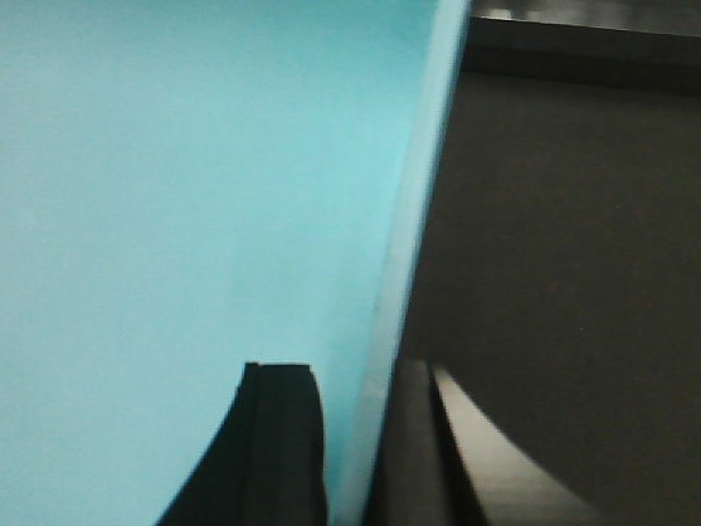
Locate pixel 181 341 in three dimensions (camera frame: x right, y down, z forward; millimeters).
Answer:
(-49, 23, 181)

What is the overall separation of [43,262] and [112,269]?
0.084 feet

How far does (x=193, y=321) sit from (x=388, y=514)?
0.113 meters

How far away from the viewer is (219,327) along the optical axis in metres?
0.180

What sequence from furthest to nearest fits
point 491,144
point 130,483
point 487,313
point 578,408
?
point 491,144
point 487,313
point 578,408
point 130,483

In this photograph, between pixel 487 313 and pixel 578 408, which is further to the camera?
pixel 487 313

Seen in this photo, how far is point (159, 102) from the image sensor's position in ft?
0.674

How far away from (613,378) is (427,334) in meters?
0.160

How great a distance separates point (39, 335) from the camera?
7.56 inches

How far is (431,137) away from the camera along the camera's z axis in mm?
122

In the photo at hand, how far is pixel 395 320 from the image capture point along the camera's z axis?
4.49 inches

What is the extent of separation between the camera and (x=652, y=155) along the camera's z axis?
73.6 centimetres

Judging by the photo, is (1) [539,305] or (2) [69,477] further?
(1) [539,305]

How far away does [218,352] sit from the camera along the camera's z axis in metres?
0.178

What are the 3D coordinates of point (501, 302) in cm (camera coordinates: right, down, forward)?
(14.4, 3.8, 60.0)

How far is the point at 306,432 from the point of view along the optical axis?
0.300 ft

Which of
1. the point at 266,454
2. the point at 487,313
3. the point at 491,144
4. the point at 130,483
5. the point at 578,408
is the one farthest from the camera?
the point at 491,144

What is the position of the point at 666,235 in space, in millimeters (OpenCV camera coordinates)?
(322, -28, 645)

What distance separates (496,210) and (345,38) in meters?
0.516

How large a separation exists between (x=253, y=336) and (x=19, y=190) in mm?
100

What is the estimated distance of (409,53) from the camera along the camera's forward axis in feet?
0.637

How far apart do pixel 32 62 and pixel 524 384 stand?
0.449 meters

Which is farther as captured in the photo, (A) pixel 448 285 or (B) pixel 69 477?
(A) pixel 448 285
